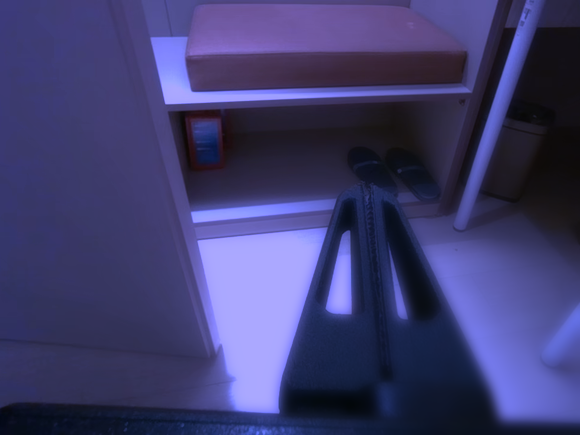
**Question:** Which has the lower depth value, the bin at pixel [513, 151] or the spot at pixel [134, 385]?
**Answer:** the spot at pixel [134, 385]

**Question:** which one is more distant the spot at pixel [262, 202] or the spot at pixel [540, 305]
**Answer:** the spot at pixel [262, 202]

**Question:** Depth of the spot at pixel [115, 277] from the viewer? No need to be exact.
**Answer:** 728 millimetres

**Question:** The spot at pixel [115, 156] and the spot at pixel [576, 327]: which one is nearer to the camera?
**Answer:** the spot at pixel [115, 156]

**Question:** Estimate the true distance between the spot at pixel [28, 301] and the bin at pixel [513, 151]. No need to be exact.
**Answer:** 1325 millimetres

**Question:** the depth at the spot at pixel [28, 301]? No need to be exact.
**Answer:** 812 millimetres

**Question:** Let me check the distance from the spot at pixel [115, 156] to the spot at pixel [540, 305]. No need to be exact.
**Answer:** 1021 millimetres

